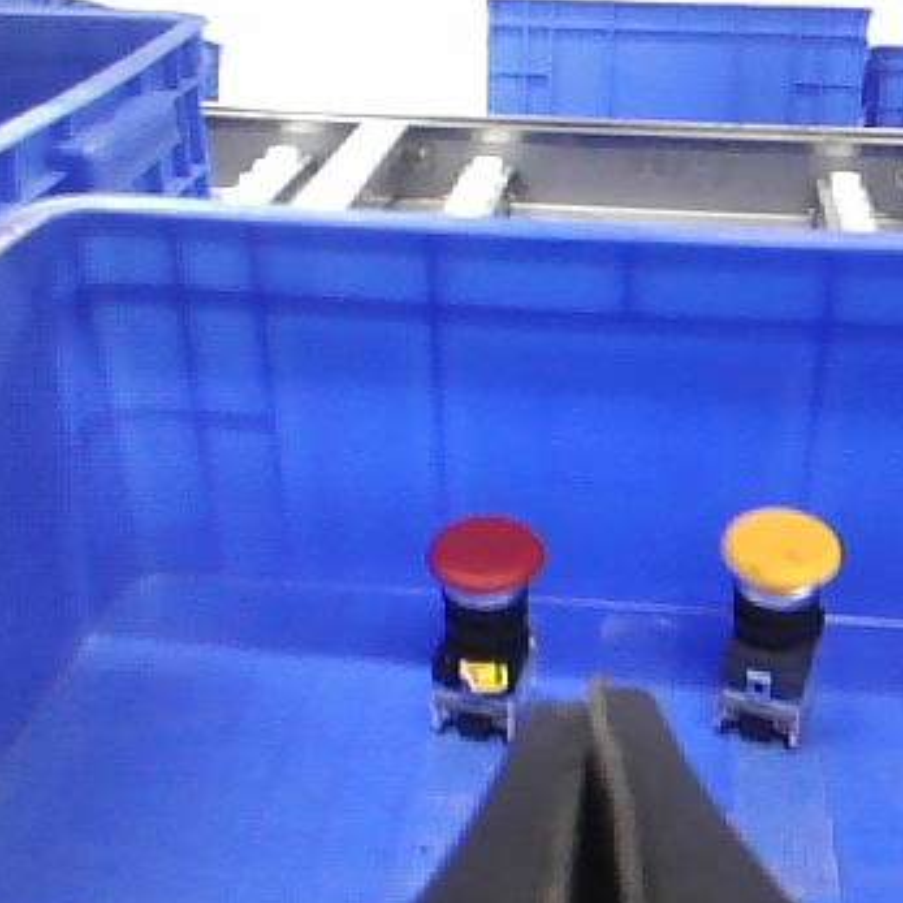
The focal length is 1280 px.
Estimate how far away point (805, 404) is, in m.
0.47
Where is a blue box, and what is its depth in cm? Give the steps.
Position in the image: (563, 55)
Edges: (491, 55), (863, 67)
Size in pixels = sqrt((863 - 491)**2 + (67 - 55)**2) = 372 px
Real size ~ 41.7 cm
Depth = focal length * real size / size in pixels = 1280 * 41.7 / 372 = 143.5 cm
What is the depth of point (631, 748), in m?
0.10
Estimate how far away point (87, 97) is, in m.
0.60
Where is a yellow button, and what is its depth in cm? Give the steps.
Position in the image: (776, 547)
Edges: (724, 550), (841, 550)
Size in pixels = 841 - 724 = 117 px
Real size ~ 3.8 cm
Depth = focal length * real size / size in pixels = 1280 * 3.8 / 117 = 41.6 cm
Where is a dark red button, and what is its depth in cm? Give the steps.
Position in the image: (487, 550)
Edges: (430, 554), (545, 554)
Size in pixels = 545 - 430 = 115 px
Real size ~ 3.8 cm
Depth = focal length * real size / size in pixels = 1280 * 3.8 / 115 = 42.3 cm
